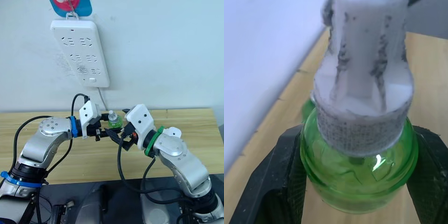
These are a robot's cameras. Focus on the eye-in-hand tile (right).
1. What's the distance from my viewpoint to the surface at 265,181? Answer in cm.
Approx. 6.0 centimetres.
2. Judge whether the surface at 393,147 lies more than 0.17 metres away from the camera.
No.
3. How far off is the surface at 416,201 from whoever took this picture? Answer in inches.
Approx. 3.0 inches.
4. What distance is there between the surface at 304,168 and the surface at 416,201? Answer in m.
Approx. 0.043 metres.
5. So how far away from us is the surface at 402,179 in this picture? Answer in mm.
Approx. 69 millimetres.
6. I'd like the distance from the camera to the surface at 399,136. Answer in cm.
Approx. 6.6 centimetres.
